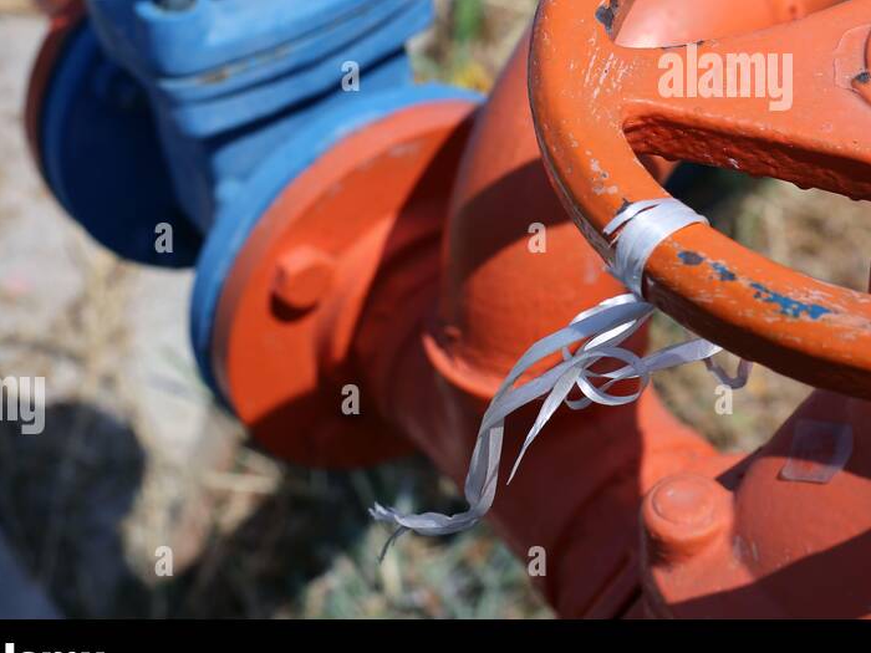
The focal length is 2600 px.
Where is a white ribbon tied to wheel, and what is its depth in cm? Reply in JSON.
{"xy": [579, 366], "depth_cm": 79.4}
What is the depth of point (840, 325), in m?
0.708
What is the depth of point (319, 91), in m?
1.043
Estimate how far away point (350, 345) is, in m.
1.062
